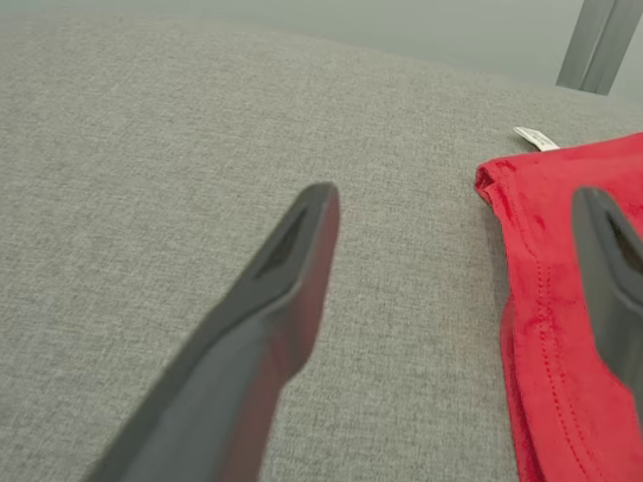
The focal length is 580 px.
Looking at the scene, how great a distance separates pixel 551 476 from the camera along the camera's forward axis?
0.174 metres

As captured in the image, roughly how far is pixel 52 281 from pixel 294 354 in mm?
176

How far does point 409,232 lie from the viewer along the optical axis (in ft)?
0.866

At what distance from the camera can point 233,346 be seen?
0.258 feet

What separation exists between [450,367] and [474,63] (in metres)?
0.594

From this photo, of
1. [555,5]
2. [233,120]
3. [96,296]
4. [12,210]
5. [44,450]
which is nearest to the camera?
[44,450]

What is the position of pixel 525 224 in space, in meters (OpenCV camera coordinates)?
(0.086, -0.007, 0.235)

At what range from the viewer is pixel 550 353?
7.97 inches

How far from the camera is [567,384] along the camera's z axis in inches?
7.73

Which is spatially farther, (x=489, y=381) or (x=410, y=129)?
(x=410, y=129)

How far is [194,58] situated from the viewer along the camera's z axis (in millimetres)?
385

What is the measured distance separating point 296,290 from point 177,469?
2.8cm

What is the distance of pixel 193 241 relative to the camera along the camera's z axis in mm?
256

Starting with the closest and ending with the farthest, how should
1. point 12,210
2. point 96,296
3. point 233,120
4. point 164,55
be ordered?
point 96,296, point 12,210, point 233,120, point 164,55

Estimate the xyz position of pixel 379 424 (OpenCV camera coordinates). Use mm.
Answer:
(20, 61, 200)

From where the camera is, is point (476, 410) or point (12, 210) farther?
point (12, 210)

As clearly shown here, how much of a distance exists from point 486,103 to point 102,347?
0.893 ft

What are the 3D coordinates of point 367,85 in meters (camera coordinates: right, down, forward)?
(0.030, -0.103, 0.374)

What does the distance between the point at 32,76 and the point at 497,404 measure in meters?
0.311

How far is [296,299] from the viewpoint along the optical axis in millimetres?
87

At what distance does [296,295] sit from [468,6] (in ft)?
2.233

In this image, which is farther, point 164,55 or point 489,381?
point 164,55

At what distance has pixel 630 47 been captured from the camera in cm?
65.4
